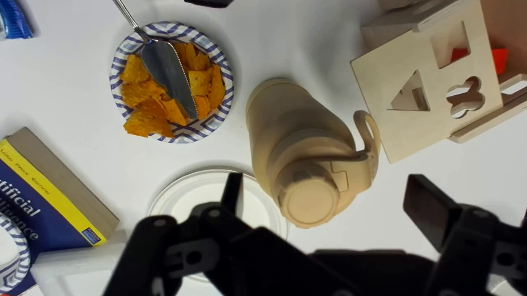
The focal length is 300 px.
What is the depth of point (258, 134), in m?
0.27
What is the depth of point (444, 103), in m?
0.32
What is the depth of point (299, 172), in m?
0.20
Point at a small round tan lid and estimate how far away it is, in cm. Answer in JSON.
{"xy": [306, 190], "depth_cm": 19.3}
